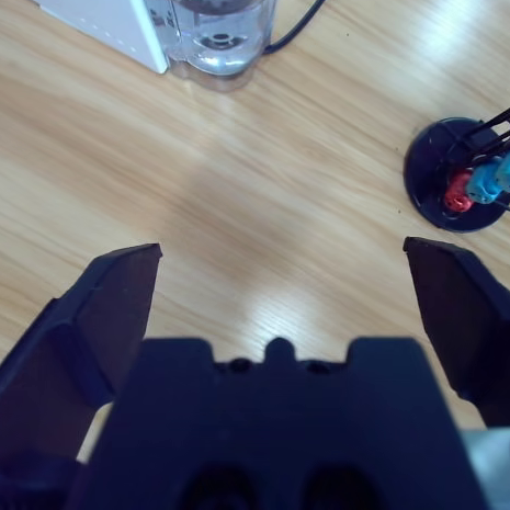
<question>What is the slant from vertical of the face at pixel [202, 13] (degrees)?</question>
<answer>~3 degrees</answer>
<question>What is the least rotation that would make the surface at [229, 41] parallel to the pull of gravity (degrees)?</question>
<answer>~4 degrees</answer>
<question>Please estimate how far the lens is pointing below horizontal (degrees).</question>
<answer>~86 degrees</answer>
